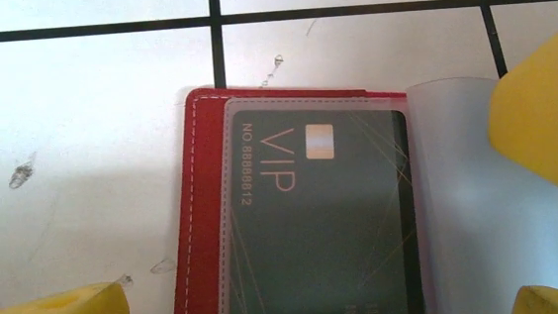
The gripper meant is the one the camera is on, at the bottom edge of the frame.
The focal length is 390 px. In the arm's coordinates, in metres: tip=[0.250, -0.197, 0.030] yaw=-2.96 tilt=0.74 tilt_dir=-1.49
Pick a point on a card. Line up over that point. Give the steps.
Card: at (317, 260)
Going straight down, the gripper lands at: (314, 300)
Gap right in the picture ≈ 0.000 m
Gap up in the picture ≈ 0.011 m
Picture right, in the arm's axes = (cos(yaw), sin(yaw)) = (cos(-2.96), sin(-2.96)) = (-0.984, -0.181)
Picture up, in the arm's axes = (-sin(yaw), cos(yaw)) = (0.181, -0.984)
Move = gap right × picture right + gap up × picture up = 0.000 × (-0.984, -0.181) + 0.011 × (0.181, -0.984) = (0.002, -0.011) m
Target = tip + move = (0.250, -0.197) + (0.002, -0.011) = (0.252, -0.208) m
Length of the move = √(0.002² + (-0.011)²) = 0.011 m
Already lined up (within 0.02 m)? 0.011 < 0.02, so yes
